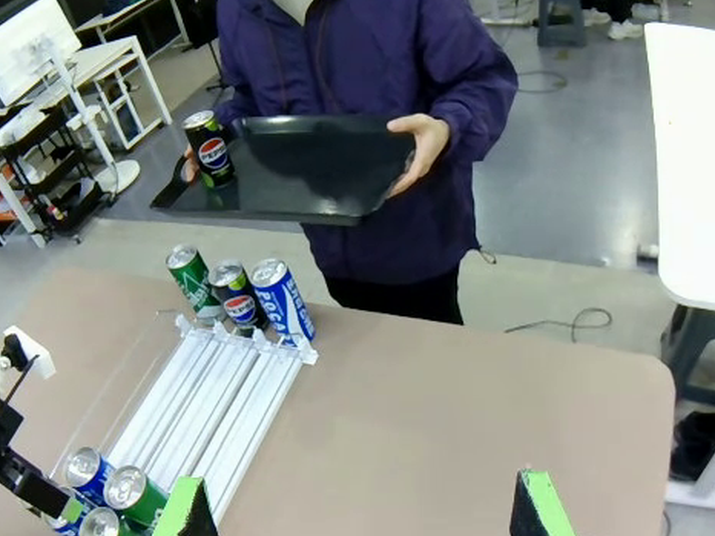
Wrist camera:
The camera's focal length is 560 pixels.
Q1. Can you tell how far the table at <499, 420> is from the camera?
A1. approx. 625 millimeters

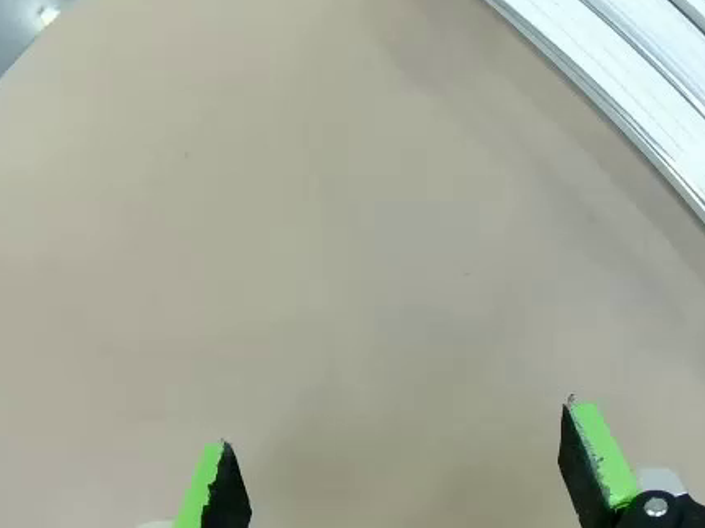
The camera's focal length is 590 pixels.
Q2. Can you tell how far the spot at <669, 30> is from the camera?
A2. approx. 229 millimeters

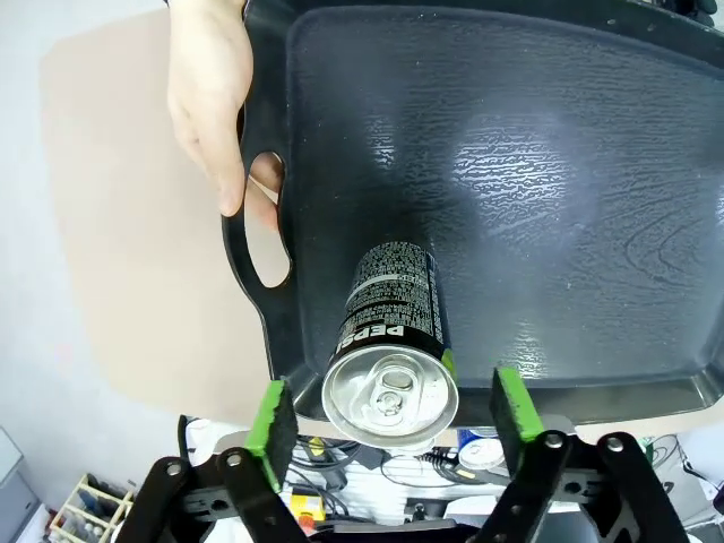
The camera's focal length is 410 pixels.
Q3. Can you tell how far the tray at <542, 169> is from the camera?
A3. approx. 271 millimeters

